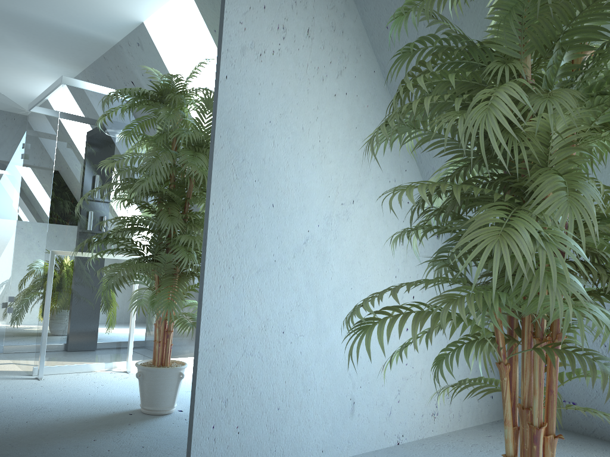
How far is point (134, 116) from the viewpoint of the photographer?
1.80m

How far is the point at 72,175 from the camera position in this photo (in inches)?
65.6

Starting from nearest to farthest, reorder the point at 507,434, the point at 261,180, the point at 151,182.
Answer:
the point at 507,434 < the point at 151,182 < the point at 261,180

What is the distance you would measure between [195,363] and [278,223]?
0.63 meters

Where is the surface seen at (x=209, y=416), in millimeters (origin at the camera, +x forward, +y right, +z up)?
(1935, -350, -691)

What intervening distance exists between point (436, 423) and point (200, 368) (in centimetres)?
149

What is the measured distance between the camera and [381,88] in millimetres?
2583

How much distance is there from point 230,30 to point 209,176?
0.58 meters

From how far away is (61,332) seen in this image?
5.35ft

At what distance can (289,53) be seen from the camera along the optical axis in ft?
7.28

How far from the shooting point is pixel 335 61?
239 cm

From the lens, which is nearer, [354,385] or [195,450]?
[195,450]

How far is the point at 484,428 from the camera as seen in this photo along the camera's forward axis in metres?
2.97

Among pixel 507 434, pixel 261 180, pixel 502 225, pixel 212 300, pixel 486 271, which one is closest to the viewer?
pixel 502 225

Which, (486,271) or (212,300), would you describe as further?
(212,300)

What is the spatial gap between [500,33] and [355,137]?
1.13 meters

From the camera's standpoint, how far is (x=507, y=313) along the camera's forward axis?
4.52 feet

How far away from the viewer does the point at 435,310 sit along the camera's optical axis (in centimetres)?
112

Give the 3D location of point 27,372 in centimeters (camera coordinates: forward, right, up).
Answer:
(157, -83, -43)

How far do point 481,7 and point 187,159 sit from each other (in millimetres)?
1304

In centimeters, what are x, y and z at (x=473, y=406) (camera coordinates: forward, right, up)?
(301, 96, -101)

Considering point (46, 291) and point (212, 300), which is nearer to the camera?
point (46, 291)

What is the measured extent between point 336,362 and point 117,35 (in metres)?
1.57
